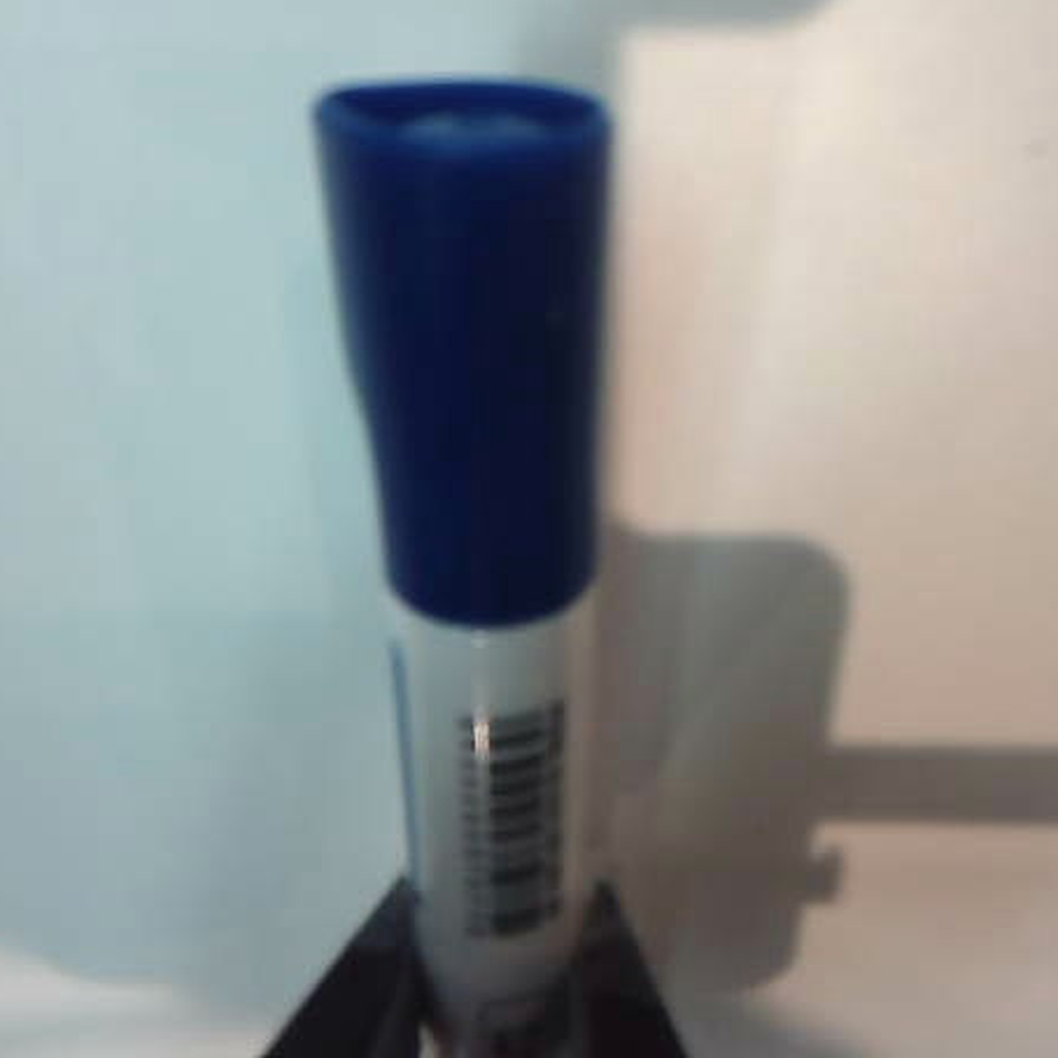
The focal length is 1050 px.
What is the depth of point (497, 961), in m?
0.086
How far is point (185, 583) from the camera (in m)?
0.100
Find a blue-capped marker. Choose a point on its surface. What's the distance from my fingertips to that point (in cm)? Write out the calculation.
Where the fingertips would meet: at (498, 925), depth ≈ 9.5 cm
Blue-capped marker: at (467, 362), depth ≈ 7.1 cm
Ahead = object depth - fingertip depth = 7.1 - 9.5 = -2.4 cm
Right of the fingertips ≈ 0.0 cm
Down from the fingertips ≈ -4.7 cm
Total distance = √(ahead² + right² + down²) = √((-2.4)² + 0.0² + (-4.7)²) = 5.3 cm
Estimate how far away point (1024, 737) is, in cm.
10.8
